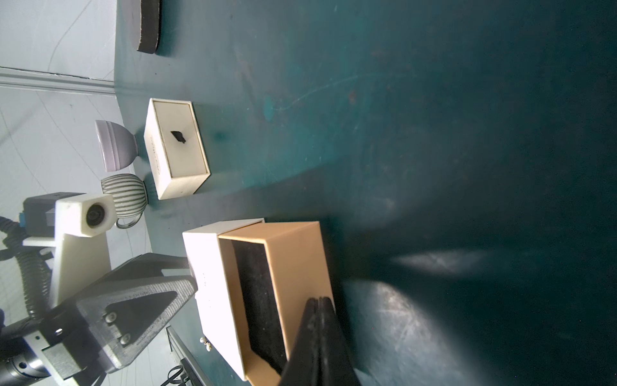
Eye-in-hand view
| the spot at pixel [324, 346] vs the drawer located at [294, 260] closest | the spot at pixel [324, 346] |
| the spot at pixel [568, 368] distance to camera | 6.3cm |
| range to the spot at pixel [565, 358] | 6.3cm |
| depth order the spot at pixel [184, 298] vs the spot at pixel [521, 323] - farther | the spot at pixel [184, 298] |
| lens-to-spot at pixel [119, 98] distance | 67.1cm |
| the spot at pixel [565, 172] distance from lens | 5.8cm |
